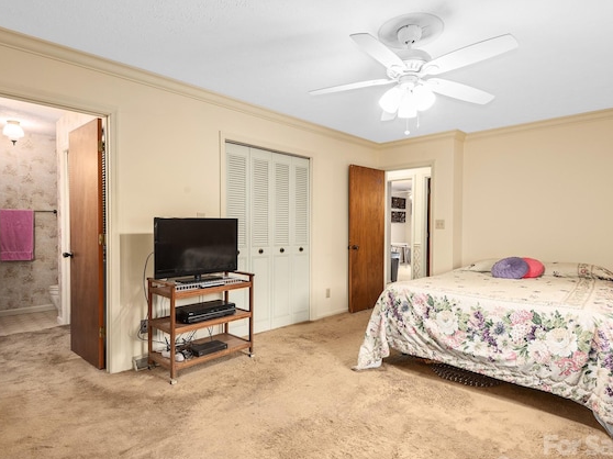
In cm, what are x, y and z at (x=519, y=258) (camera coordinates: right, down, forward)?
(211, 29, 374)

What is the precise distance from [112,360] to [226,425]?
1293mm

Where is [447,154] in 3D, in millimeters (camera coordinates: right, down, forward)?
(1778, -944, 4762)

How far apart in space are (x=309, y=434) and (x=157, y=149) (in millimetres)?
2470

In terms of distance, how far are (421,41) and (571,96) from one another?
1.98 metres

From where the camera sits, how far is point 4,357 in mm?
3268

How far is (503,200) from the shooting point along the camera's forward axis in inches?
180

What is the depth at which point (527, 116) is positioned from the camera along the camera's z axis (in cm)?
411

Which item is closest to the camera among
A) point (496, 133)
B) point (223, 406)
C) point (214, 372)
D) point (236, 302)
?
point (223, 406)

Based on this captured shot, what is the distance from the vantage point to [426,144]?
16.3 ft

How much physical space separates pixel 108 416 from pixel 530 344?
2676mm

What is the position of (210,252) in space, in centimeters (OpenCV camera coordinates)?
(-81, 19, 316)

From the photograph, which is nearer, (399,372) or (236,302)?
(399,372)

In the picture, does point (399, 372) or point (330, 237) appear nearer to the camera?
point (399, 372)

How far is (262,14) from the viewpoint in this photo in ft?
7.22

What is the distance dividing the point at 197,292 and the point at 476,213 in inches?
143

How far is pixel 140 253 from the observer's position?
3075mm

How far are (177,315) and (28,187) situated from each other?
365 centimetres

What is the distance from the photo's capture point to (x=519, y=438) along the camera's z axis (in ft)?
6.78

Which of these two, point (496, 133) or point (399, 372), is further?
point (496, 133)

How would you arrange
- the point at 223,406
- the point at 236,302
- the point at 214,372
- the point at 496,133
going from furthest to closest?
1. the point at 496,133
2. the point at 236,302
3. the point at 214,372
4. the point at 223,406

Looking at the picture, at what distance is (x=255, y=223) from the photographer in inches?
157

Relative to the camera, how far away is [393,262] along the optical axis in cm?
726
